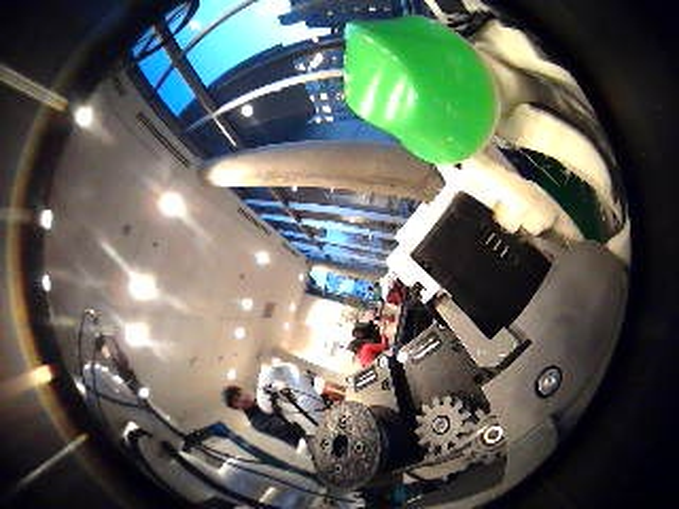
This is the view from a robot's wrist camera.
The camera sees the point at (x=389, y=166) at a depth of 1.385m.
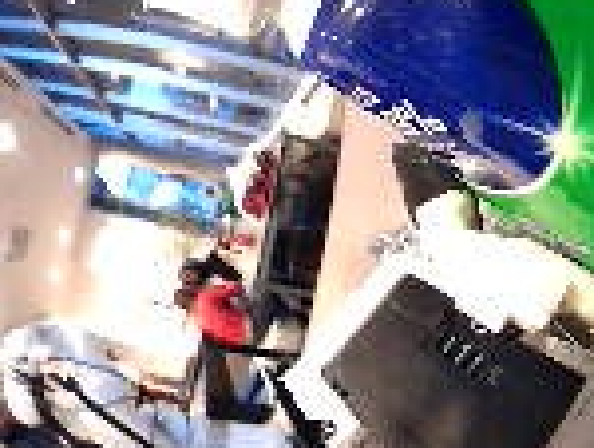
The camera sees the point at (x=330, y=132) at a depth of 2.074m.
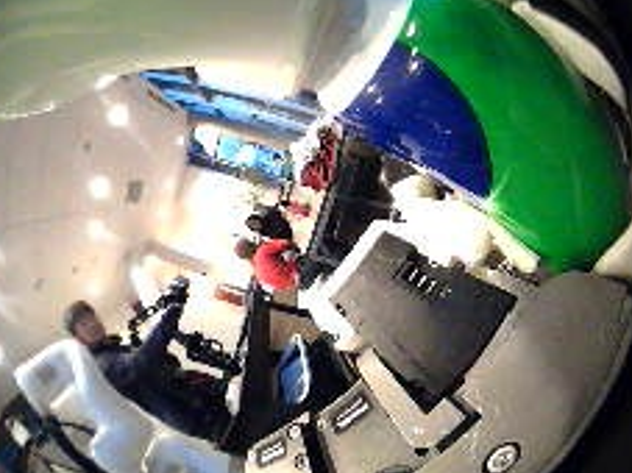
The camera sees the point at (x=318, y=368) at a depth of 0.817m.
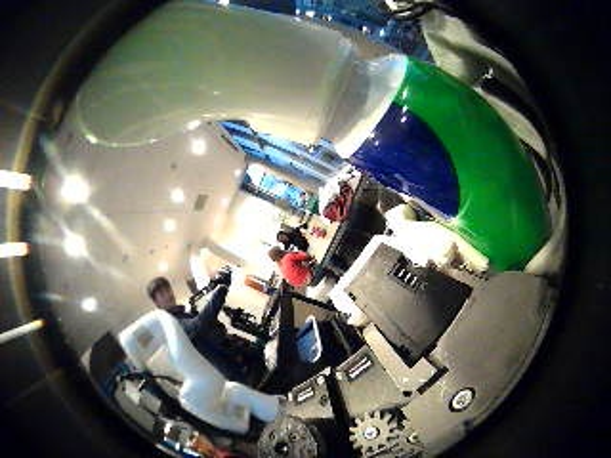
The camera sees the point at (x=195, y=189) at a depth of 3.570m.
